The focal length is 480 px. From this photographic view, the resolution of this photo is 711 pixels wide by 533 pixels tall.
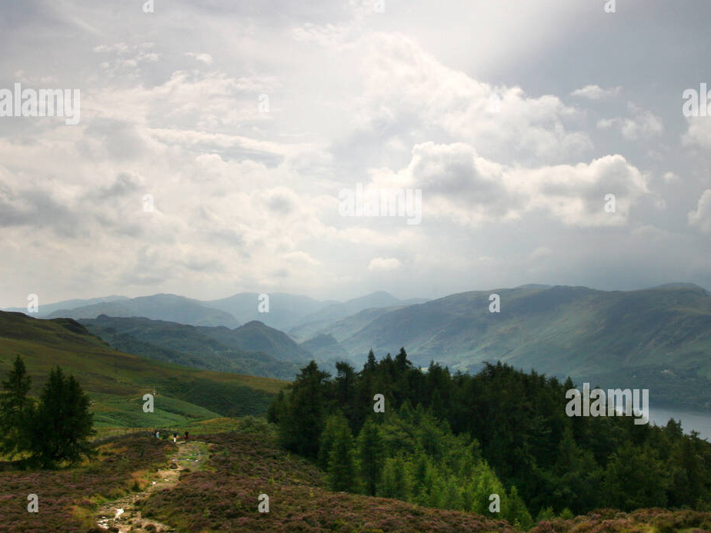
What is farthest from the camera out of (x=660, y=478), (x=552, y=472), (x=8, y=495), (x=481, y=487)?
(x=552, y=472)

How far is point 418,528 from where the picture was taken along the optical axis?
32498mm

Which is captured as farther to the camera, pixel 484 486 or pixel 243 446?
pixel 243 446

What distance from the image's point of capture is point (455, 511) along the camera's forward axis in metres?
40.2

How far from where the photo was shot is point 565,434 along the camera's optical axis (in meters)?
75.8

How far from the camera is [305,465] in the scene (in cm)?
6598

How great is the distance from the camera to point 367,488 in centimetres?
5792

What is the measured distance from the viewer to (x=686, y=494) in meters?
71.3

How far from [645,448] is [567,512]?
30914mm

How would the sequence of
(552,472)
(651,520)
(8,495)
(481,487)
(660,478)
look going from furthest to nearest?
(552,472), (660,478), (481,487), (8,495), (651,520)

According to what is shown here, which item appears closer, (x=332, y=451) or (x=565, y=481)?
(x=332, y=451)

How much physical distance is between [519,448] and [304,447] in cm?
3452

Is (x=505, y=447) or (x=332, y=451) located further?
(x=505, y=447)

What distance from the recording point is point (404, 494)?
5254cm

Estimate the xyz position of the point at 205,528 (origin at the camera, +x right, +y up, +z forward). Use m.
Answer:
(-9.10, -16.06, 30.65)

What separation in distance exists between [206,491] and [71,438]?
2134 cm

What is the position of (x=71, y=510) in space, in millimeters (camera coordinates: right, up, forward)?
(-18577, -16105, 33397)

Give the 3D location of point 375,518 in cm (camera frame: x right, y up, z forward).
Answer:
(149, -1749, 3397)

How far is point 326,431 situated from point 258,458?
945cm

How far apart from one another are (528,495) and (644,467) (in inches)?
709

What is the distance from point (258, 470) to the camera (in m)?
57.1

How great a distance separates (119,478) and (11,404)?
15374mm

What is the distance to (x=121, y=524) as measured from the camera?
32.6 meters
